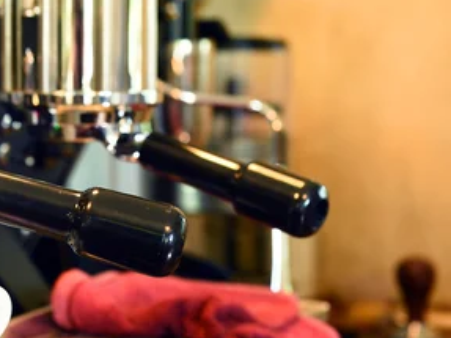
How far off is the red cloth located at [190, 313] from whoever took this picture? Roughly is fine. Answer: Approx. 1.24 metres.
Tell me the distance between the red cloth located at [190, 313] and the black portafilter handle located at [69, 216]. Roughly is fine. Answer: Approx. 0.33 metres.
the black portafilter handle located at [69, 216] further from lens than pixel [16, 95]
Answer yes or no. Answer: No.
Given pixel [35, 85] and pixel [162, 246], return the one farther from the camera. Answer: Pixel [35, 85].
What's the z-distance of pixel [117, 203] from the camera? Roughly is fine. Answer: Approx. 0.92 metres.
